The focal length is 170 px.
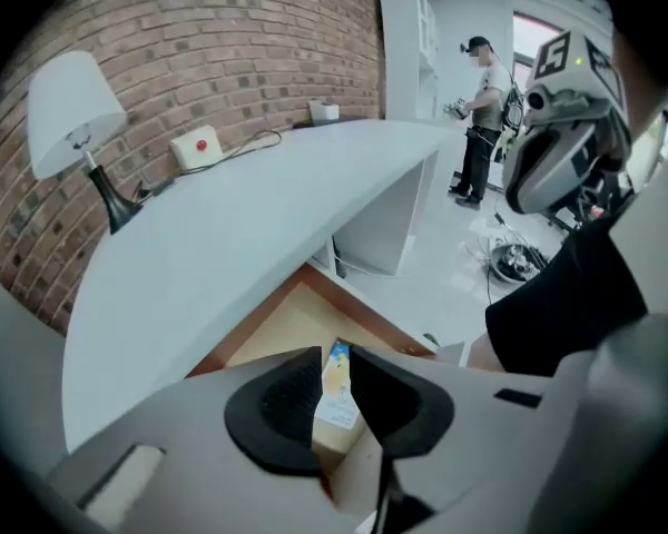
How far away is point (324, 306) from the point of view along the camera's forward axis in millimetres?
337

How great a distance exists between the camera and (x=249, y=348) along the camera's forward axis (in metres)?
0.28

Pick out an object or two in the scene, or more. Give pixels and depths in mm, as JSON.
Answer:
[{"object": "open drawer", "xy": [265, 330], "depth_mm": 301}, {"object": "desk", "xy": [253, 221], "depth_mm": 125}, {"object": "small blue-and-yellow packet", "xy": [335, 393], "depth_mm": 246}]

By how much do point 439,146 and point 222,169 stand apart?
0.48 m

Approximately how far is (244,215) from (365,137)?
0.35 m

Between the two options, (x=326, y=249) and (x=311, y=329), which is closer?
(x=326, y=249)

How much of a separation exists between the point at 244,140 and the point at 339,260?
2.615 feet

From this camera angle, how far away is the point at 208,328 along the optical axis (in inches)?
2.83

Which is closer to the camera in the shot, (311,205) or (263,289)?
(263,289)

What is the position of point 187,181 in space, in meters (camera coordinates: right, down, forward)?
(-0.310, -0.180, 0.266)

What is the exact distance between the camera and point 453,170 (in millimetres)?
1094

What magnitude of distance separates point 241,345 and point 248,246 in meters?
0.27

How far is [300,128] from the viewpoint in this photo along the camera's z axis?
597 millimetres

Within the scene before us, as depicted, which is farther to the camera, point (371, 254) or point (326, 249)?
point (371, 254)

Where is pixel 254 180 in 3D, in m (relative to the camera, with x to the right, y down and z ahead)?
(-0.101, -0.110, 0.188)

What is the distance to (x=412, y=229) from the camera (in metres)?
1.05

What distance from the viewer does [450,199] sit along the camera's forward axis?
1.48m

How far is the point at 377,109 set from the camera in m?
1.02
